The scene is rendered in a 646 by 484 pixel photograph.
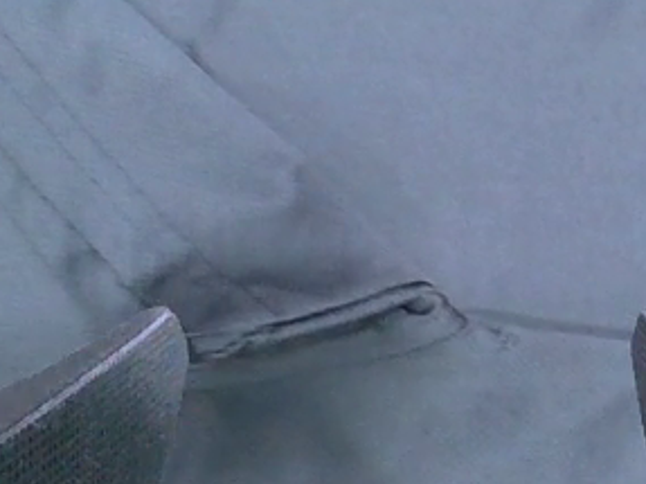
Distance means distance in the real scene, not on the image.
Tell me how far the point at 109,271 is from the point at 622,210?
12.8 cm

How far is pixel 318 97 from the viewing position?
8.39 inches

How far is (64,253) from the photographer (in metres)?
0.201

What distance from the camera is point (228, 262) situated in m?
0.206

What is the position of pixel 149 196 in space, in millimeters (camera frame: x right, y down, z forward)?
(-38, -10, 205)

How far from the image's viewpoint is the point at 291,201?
0.689 feet

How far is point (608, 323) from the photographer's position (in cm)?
22.1

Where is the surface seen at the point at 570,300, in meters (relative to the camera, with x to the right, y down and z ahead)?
(0.063, 0.015, 0.220)

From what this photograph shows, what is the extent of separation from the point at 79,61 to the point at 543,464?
0.477 ft

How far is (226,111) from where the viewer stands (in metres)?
0.209

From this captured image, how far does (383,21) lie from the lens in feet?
0.713

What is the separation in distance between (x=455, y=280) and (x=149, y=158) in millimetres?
77

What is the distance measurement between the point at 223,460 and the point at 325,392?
0.088ft

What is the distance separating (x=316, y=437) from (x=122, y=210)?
0.068 metres

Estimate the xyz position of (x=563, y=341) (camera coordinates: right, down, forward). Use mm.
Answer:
(61, 25, 219)

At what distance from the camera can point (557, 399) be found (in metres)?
0.217

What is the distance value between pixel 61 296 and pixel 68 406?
9.3 cm

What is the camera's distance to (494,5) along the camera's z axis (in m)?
0.223
